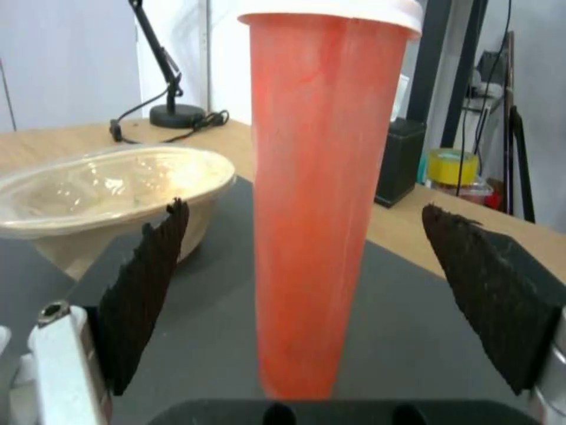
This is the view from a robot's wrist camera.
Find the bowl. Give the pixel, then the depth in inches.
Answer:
(x=106, y=188), 12.4 inches
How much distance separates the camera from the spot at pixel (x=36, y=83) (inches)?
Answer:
35.9
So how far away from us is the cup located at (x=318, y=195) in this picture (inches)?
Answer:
5.2
